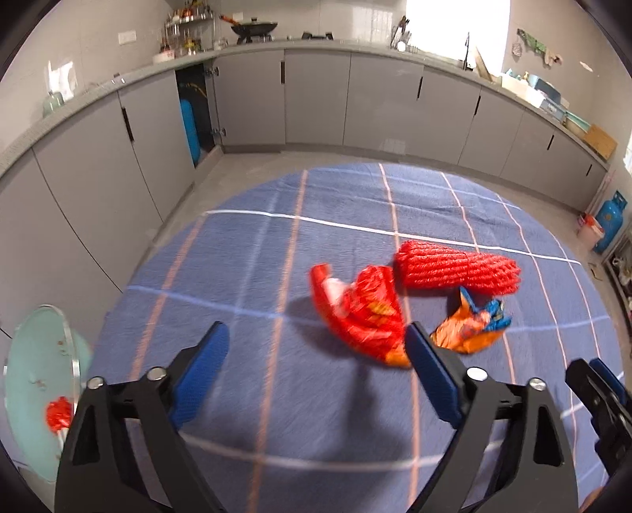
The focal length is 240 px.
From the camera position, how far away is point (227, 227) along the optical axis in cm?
20.4

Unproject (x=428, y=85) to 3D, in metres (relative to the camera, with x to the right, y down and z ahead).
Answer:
(0.674, -1.052, 1.076)

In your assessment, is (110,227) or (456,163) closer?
(110,227)

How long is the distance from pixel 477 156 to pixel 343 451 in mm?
1932

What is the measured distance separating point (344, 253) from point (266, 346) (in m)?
0.095

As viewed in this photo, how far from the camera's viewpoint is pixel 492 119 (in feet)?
3.715

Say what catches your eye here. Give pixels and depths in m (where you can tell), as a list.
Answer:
- red foam net sleeve (454, 268)
- blue checked tablecloth (277, 245): 0.195 m
- red snack wrapper (360, 312): 0.134 m
- teal trash bin (36, 379)

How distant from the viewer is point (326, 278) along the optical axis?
12.9cm

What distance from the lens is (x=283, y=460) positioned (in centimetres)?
10.1

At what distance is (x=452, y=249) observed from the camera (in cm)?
17.1

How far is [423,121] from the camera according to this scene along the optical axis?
1.275 meters

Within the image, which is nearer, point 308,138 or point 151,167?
point 151,167

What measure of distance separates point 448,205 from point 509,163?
6.210 feet

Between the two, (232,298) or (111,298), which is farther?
(111,298)

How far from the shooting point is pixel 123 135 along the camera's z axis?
592 mm

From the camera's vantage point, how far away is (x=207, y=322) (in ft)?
0.489

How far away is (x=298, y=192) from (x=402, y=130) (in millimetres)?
1470

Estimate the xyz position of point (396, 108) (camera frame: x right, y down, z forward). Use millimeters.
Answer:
(494, -935, 1242)
